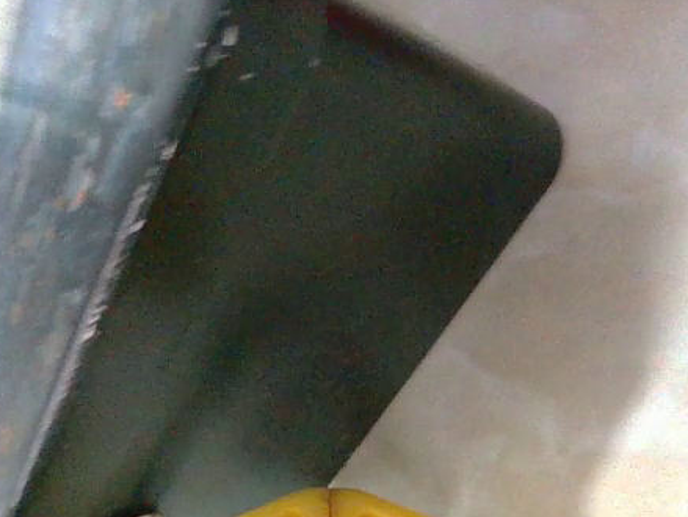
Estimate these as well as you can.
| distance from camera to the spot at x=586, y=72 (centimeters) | 12.8 |
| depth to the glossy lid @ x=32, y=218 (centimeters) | 11.0 |
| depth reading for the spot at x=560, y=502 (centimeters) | 12.2 |
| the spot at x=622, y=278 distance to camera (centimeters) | 11.8 |
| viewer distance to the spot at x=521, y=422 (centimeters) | 13.0 |
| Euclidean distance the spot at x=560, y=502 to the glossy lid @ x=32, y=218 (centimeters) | 11.6 |
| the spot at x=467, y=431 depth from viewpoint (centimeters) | 13.9 |
